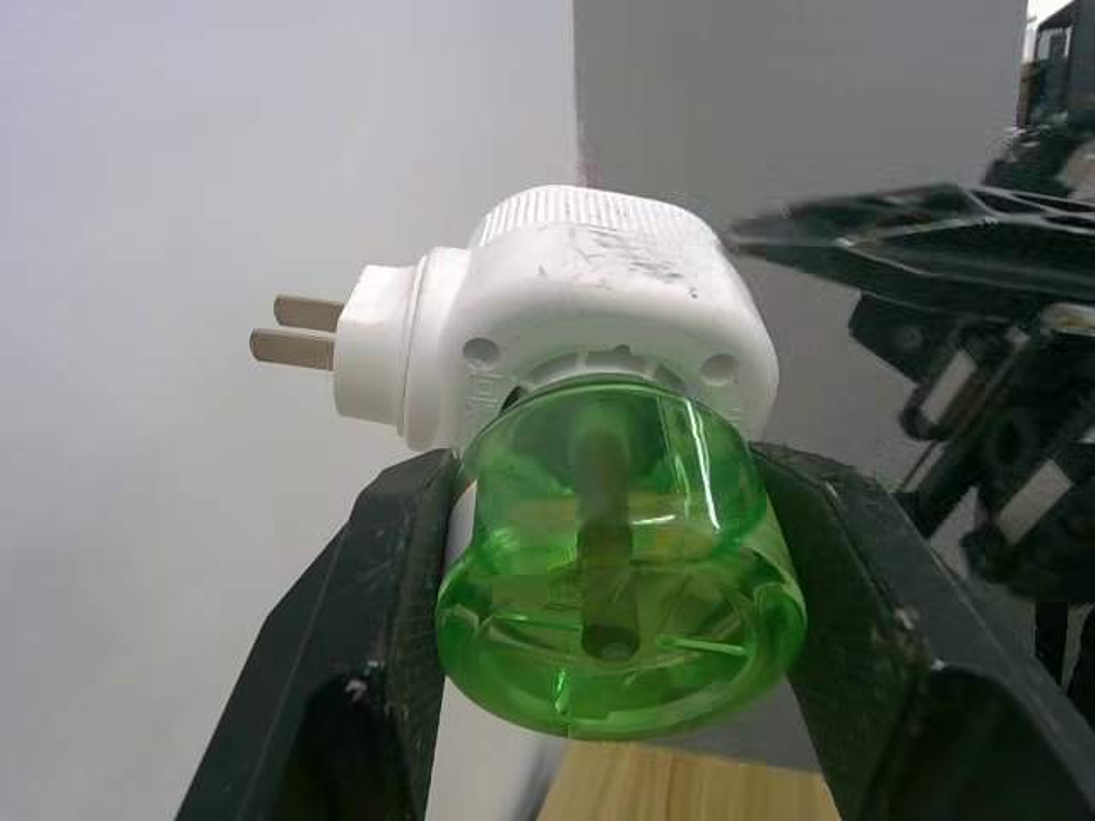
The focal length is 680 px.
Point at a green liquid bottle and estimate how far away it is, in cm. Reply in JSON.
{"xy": [621, 599], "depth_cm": 7.2}
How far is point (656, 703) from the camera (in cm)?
7.9
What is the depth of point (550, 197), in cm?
10.9
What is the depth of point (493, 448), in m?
0.08
